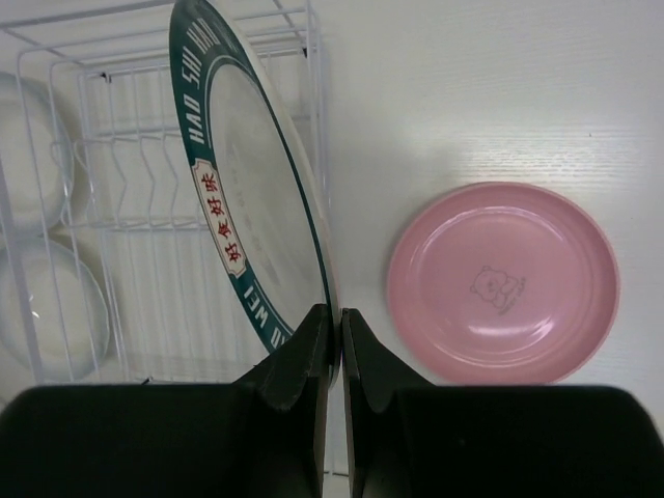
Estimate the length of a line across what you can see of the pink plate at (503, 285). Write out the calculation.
Physical span ≈ 20.6 cm
Edges: (388, 283), (618, 283)
Span in pixels = 618 - 388 = 230 px
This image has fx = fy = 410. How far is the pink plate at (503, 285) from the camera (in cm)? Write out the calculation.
Distance = focal length * physical span / span in pixels = 410 * 20.6 / 230 = 36.7 cm
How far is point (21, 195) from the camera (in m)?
0.49
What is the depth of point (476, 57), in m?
0.35
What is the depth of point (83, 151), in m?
0.46
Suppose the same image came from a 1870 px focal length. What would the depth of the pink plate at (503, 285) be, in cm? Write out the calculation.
Distance = focal length * physical span / span in pixels = 1870 * 20.6 / 230 = 167.5 cm
